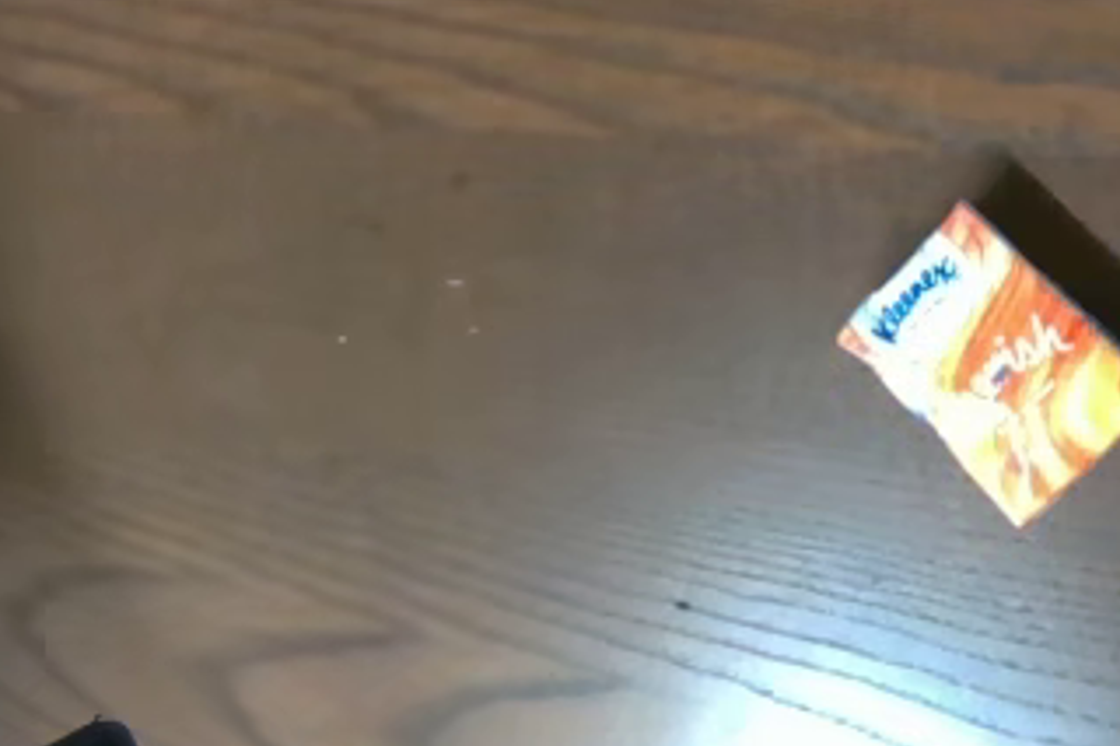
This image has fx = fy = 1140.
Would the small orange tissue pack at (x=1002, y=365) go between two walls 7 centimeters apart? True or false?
true
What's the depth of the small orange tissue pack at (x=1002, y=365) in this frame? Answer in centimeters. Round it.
29 centimeters
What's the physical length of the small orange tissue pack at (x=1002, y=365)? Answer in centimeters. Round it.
7 centimeters
